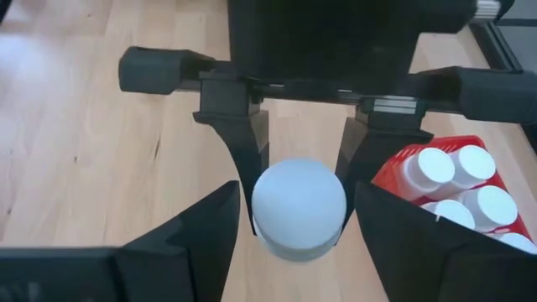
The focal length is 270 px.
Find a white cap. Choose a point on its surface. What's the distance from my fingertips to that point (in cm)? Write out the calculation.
Where the fingertips would meet: at (294, 197), depth ≈ 10.9 cm
White cap: at (299, 200), depth ≈ 10.2 cm
Forward = object depth − fingertip depth = 10.2 − 10.9 = -0.7 cm
Right of the fingertips ≈ 0.1 cm
Down from the fingertips ≈ 0.0 cm
Straight-line distance = √(forward² + right² + down²) = √((-0.7)² + 0.1² + 0.0²) = 0.7 cm
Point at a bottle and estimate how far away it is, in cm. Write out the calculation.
Location: (472, 159)
Opposite edges: (450, 153), (465, 189)
Apparent size = √((465 − 450)² + (189 − 153)²) = 39 px
True size ≈ 3.7 cm
Depth = focal length × true size / apparent size = 270 × 3.7 / 39 = 25.6 cm
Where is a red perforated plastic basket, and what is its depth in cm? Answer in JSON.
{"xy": [450, 143], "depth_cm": 27.9}
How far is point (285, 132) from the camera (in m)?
0.334
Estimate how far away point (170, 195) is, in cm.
28.9
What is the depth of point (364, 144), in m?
0.128
